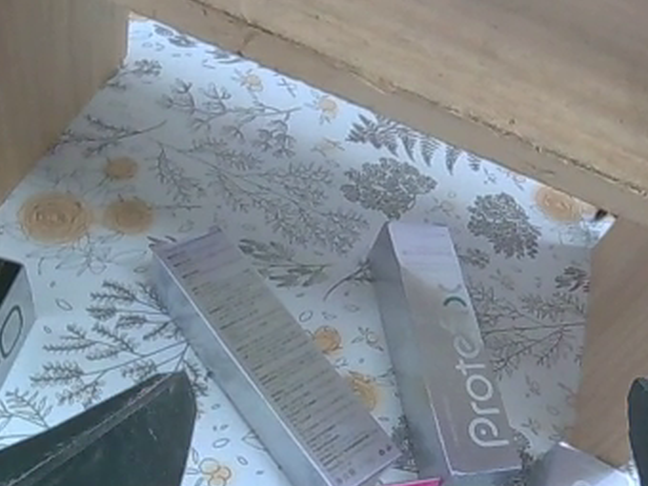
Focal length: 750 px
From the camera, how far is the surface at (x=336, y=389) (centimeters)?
38.9 cm.
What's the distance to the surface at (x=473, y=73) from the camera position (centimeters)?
28.5 cm.
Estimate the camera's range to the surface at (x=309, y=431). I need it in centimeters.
37.1 cm.
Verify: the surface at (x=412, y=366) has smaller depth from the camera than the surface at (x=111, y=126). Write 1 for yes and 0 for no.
1
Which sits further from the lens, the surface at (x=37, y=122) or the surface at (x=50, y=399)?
The surface at (x=37, y=122).
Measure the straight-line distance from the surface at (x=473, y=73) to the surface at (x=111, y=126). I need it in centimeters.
30.5 cm.
